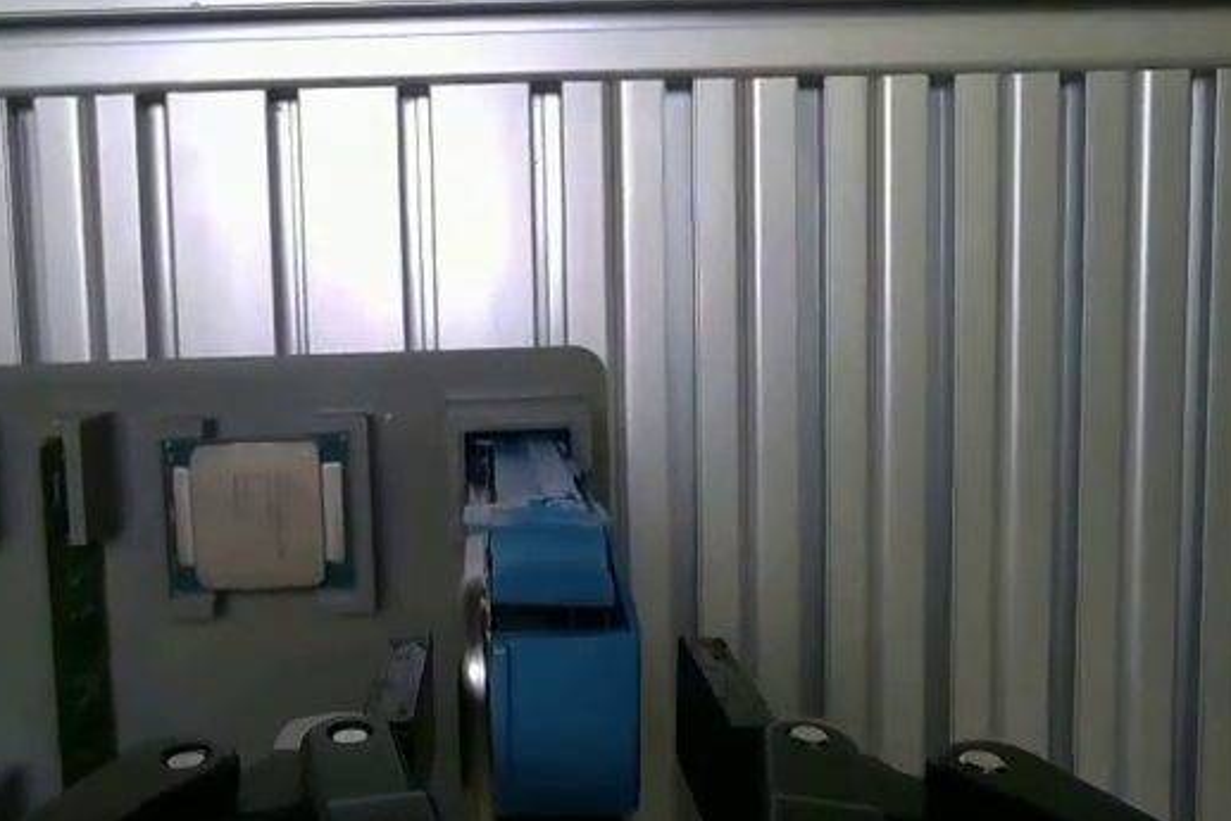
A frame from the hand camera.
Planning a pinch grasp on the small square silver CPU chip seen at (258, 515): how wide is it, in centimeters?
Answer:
4cm
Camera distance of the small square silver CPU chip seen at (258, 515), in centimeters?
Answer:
27cm
